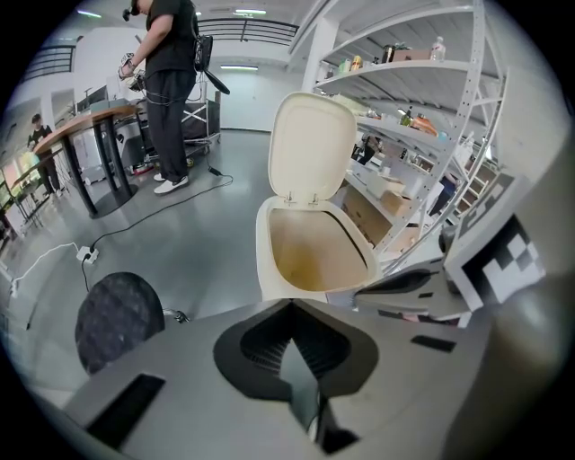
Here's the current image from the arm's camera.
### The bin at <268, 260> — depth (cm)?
19 cm

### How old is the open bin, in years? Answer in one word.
Unknown

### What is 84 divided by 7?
84 divided by 7 is 12.

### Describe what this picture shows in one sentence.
A wide-angle view from a gripper shows an open cream bin on a grey floor, with metal shelves on the right and people near a wooden table on the left.

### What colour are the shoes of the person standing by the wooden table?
Mostly white

